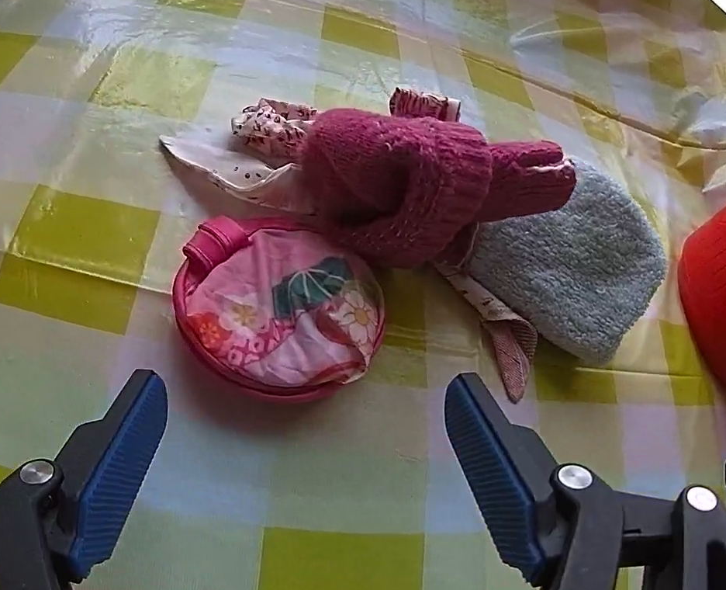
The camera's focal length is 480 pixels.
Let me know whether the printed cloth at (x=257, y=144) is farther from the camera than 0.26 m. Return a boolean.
False
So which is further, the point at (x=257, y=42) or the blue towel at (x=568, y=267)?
The point at (x=257, y=42)
